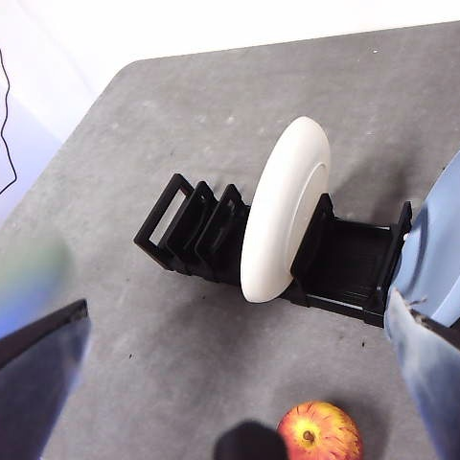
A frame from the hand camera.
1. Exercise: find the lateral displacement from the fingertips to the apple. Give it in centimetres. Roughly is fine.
Right by 6 cm
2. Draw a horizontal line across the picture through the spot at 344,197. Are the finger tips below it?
Yes
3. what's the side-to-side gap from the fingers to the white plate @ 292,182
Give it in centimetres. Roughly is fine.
Right by 4 cm
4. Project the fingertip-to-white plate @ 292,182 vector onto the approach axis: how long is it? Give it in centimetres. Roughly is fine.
24 cm
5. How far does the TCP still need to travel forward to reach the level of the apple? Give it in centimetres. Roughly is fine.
16 cm
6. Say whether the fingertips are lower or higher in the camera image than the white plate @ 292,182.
Lower
